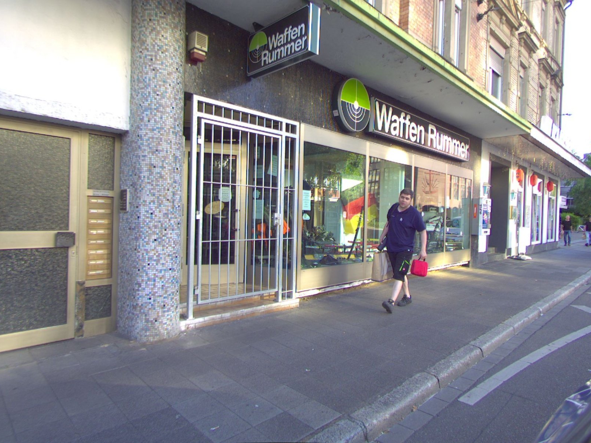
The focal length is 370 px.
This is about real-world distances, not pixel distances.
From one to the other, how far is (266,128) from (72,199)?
2.51m

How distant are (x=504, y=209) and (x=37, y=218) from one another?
1404cm

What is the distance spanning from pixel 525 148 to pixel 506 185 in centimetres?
130

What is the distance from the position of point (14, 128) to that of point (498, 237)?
1430 centimetres

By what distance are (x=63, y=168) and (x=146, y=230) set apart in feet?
3.56

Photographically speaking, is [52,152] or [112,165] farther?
[112,165]

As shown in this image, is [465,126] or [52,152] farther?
[465,126]

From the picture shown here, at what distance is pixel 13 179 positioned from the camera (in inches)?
136

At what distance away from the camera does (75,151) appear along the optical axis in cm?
383

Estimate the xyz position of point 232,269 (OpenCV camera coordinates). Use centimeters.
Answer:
(-103, 76, 596)

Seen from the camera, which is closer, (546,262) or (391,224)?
(391,224)

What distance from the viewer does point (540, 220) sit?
16305 millimetres

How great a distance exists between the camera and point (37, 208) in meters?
3.61

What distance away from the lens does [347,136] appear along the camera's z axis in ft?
20.7

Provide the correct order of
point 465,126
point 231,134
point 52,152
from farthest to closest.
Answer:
1. point 465,126
2. point 231,134
3. point 52,152

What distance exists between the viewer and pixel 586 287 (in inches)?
327

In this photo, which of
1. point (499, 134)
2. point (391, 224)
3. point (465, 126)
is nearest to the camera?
point (391, 224)

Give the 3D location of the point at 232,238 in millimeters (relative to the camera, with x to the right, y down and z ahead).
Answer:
(-815, 214, 4682)

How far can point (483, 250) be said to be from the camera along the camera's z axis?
1142 cm

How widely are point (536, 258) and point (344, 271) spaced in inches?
399

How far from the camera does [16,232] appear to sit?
3485 millimetres

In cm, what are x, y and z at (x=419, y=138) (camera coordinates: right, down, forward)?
(259, -168, 777)

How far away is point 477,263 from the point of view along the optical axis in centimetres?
1078
